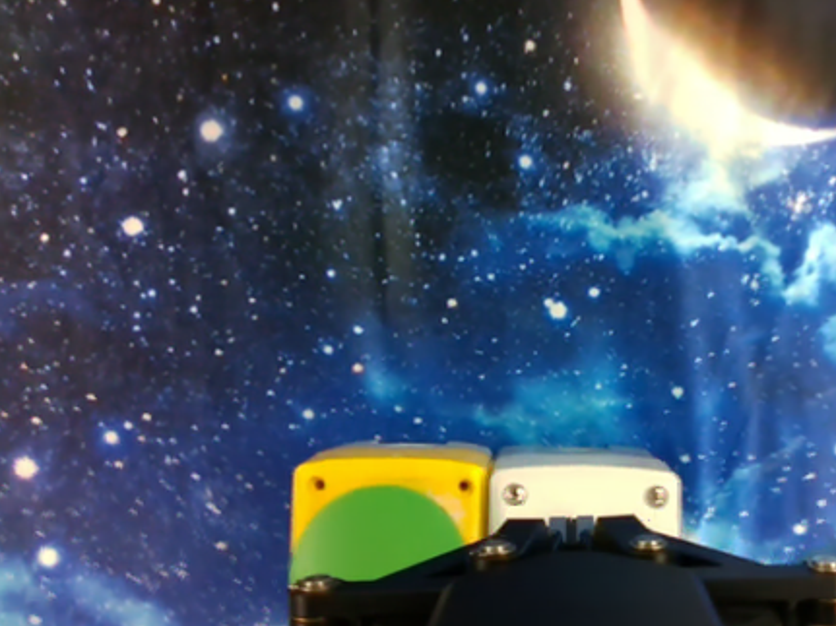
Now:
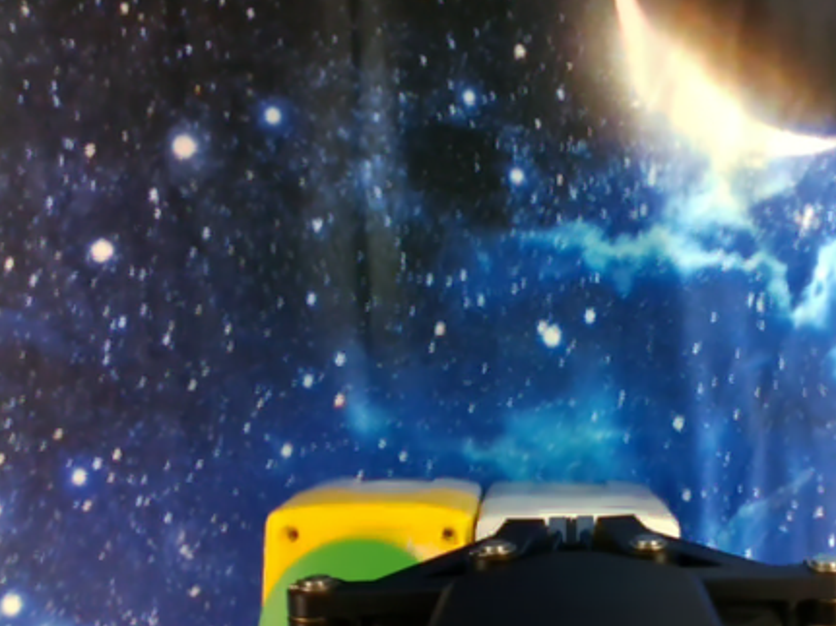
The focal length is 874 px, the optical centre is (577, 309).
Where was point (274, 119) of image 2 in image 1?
[296, 106]
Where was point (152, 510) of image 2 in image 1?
[180, 469]
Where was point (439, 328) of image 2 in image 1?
[451, 302]
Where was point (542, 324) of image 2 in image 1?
[548, 300]
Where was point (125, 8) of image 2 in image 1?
[156, 1]
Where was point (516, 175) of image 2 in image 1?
[525, 161]
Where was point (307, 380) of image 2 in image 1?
[327, 349]
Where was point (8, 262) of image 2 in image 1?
[44, 236]
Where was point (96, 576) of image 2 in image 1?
[127, 530]
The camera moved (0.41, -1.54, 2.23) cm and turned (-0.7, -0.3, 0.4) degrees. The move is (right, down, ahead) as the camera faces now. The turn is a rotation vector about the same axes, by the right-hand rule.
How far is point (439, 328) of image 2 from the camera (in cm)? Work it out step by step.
Match in image 1: (451, 302)
Lens distortion: small
Corrected for the turn = (451, 302) rotated by (0.7, 0.3, -0.4) degrees = (456, 292)
Parallax in y = 292 - 328 = -36 px
Pixels from centre = 292 - 309 = -17 px
Depth = (focal length · move down - pixels from centre · move ahead) / parallax = (874 · (-1.54) - (-17) · 2.23) / (-36) = (-1345.96 - (-37.91)) / (-36) = -1308.05 / (-36) = 36.3 cm
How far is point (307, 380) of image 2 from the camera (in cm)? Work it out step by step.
Match in image 1: (327, 349)
Lens distortion: small
Corrected for the turn = (327, 349) rotated by (0.7, 0.3, -0.4) degrees = (332, 340)
Parallax in y = 340 - 380 = -40 px
Pixels from centre = 340 - 309 = 31 px
Depth = (focal length · move down - pixels from centre · move ahead) / parallax = (874 · (-1.54) - 31 · 2.23) / (-40) = (-1345.96 - 69.13) / (-40) = -1415.09 / (-40) = 35.4 cm
